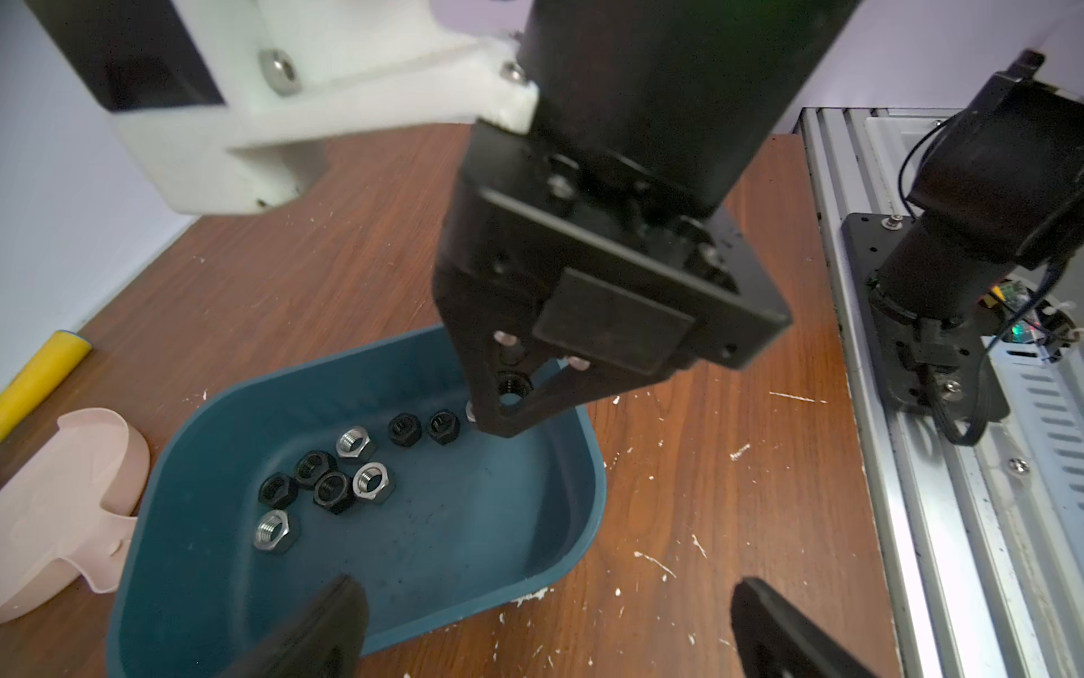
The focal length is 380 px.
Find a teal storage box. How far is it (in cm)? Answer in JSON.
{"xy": [483, 526], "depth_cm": 24.7}
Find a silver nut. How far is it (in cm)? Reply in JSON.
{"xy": [276, 533], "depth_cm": 25.4}
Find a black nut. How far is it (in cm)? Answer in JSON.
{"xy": [318, 462], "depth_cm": 27.2}
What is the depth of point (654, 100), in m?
0.066
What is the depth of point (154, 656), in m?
0.187
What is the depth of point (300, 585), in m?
0.238
